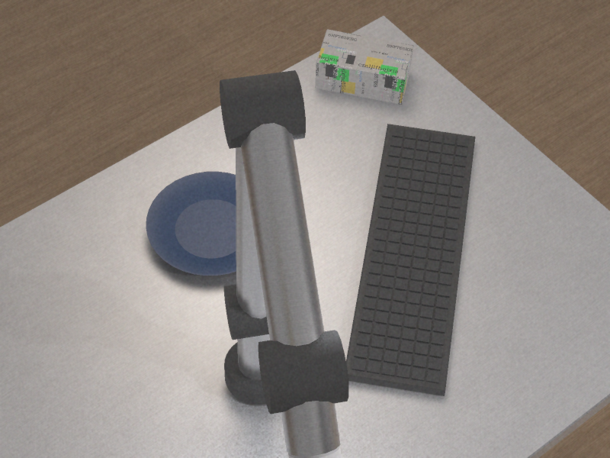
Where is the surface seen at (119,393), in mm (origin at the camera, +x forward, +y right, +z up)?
(1607, -234, -207)

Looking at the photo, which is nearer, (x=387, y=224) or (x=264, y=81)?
(x=264, y=81)

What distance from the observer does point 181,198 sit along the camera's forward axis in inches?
70.22

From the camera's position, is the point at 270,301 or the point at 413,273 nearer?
the point at 270,301

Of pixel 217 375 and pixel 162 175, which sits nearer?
pixel 217 375

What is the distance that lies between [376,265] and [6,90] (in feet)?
4.90

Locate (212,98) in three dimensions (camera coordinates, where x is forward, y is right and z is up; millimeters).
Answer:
(2935, -213, 301)

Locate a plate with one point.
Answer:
[196, 224]

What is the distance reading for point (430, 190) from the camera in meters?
1.80

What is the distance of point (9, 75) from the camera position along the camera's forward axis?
2.96m

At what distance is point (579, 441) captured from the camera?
2.43 metres

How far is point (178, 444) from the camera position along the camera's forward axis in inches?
61.65

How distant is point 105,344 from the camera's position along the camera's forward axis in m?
1.65

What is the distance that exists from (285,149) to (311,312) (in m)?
0.15

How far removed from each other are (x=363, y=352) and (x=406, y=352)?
0.181 feet

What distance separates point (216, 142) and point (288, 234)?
74.9 cm

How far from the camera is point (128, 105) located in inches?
114.71

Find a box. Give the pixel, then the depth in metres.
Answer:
(364, 66), 1.882 metres

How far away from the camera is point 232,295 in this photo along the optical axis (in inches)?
57.95
